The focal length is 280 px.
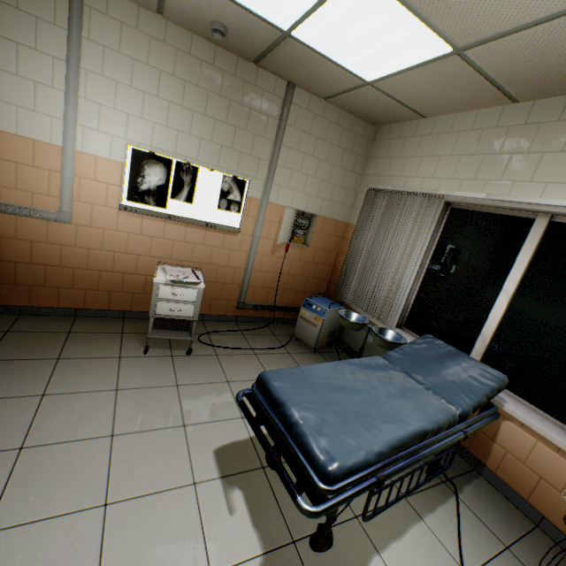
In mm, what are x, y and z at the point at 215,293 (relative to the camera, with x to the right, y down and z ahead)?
(-970, 146, 4059)

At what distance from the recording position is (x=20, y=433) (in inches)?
74.4

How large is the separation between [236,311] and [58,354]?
85.4 inches

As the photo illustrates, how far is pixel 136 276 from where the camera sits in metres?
3.53

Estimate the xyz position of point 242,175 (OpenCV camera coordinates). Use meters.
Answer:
(-0.52, -1.39, 3.65)

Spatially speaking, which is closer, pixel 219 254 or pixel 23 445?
pixel 23 445

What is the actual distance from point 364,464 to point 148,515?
1284 millimetres

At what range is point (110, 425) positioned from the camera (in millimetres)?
2117

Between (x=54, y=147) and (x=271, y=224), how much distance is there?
8.20ft

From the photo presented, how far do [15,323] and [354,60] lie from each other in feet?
14.1

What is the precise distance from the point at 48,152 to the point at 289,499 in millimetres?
3730

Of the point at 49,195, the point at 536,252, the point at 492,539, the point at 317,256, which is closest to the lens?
the point at 492,539

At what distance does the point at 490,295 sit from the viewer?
2852 millimetres

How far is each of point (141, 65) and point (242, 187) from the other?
5.05 feet

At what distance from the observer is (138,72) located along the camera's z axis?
2.87 m

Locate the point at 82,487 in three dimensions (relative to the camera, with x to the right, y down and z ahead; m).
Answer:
(-1.19, 1.22, 1.68)

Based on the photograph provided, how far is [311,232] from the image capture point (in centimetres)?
422

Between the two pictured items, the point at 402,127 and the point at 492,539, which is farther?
the point at 402,127

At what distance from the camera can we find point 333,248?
468 centimetres

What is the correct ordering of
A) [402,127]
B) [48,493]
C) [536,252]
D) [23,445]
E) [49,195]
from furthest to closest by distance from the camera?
[402,127]
[49,195]
[536,252]
[23,445]
[48,493]

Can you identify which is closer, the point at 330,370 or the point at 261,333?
the point at 330,370

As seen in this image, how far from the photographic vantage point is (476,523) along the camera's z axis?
83.6 inches

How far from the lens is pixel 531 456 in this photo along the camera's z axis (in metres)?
2.31
